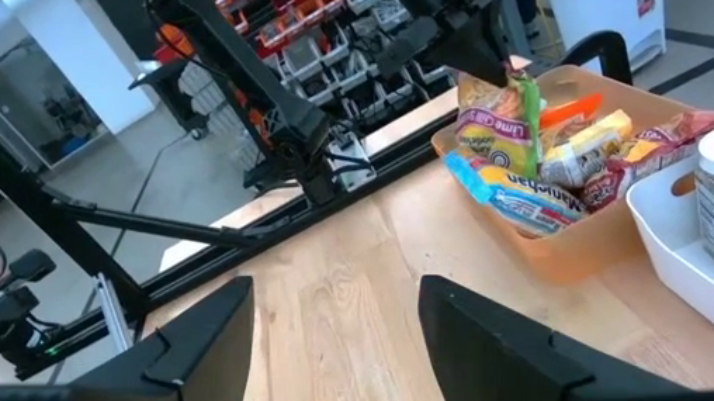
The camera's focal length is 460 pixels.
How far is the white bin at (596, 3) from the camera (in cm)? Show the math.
Actual size ≈ 45.1 cm
Edge pixels: (550, 5), (663, 23)
Apparent size = √((663 − 550)² + (23 − 5)²) = 114 px
Distance = focal length × actual size ÷ apparent size = 460 × 45.1 ÷ 114 = 182.0 cm
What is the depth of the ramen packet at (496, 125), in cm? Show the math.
Actual size ≈ 7.7 cm
Edge pixels: (456, 125), (537, 125)
Apparent size = 537 − 456 = 81 px
Distance = focal length × actual size ÷ apparent size = 460 × 7.7 ÷ 81 = 43.7 cm
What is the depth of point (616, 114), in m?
0.383
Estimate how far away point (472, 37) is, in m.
0.410
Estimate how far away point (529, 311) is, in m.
0.404
